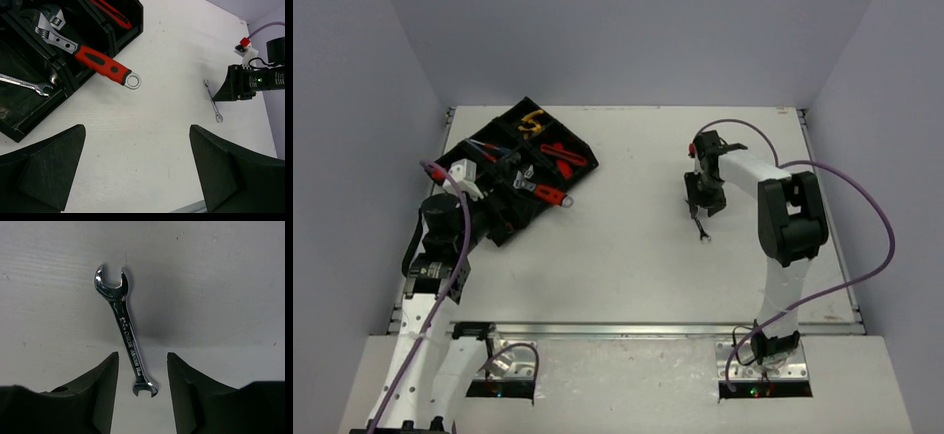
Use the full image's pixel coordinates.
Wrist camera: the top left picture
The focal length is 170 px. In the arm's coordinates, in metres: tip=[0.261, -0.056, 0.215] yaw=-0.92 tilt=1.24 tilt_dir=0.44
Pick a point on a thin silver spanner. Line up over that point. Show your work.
Thin silver spanner: pixel (22, 81)
Spot straight below the gripper: (82, 146)
Gap right in the picture ≈ -0.113 m
Gap up in the picture ≈ 0.105 m
Picture right, in the arm's axes = (cos(yaw), sin(yaw)) = (cos(-0.92), sin(-0.92)) = (0.606, -0.796)
Picture up, in the arm's axes = (-sin(yaw), cos(yaw)) = (0.796, 0.606)
Move = gap right × picture right + gap up × picture up = -0.113 × (0.606, -0.796) + 0.105 × (0.796, 0.606) = (0.015, 0.154) m
Target = tip + move = (0.261, -0.056) + (0.015, 0.154) = (0.276, 0.098) m
Distance to move = √(0.015² + 0.154²) = 0.155 m
Already lined up (within 0.02 m)? 0.155 ≥ 0.02, so no
